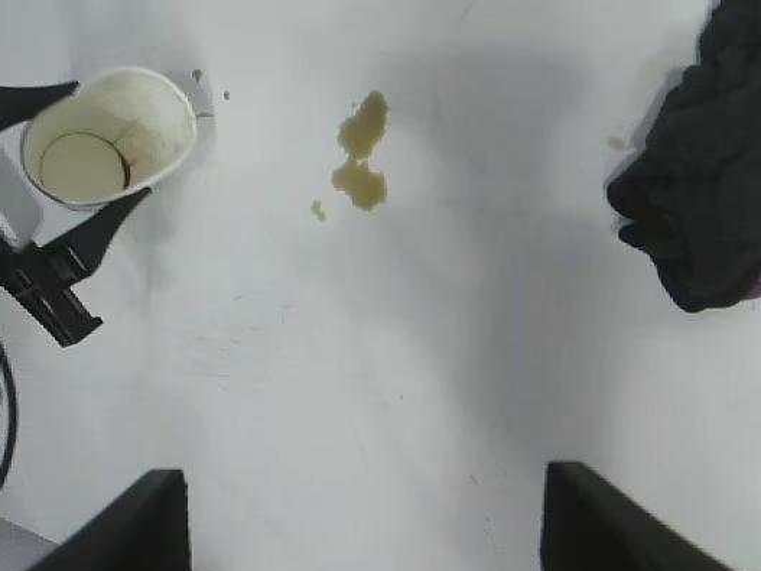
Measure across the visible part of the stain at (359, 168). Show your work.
True size ~ 5.5 cm
Opposite edges: (358, 207), (362, 103)
Size in the image = sqrt((362 - 358)**2 + (207 - 103)**2) = 104 px
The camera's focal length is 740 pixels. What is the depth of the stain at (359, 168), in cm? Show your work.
Distance = focal length * true size / size in the image = 740 * 5.5 / 104 = 39.1 cm
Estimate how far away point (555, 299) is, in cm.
34.4
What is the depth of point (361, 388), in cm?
42.0
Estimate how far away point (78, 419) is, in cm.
60.3
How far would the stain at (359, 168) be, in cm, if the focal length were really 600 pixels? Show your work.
Distance = focal length * true size / size in the image = 600 * 5.5 / 104 = 31.7 cm
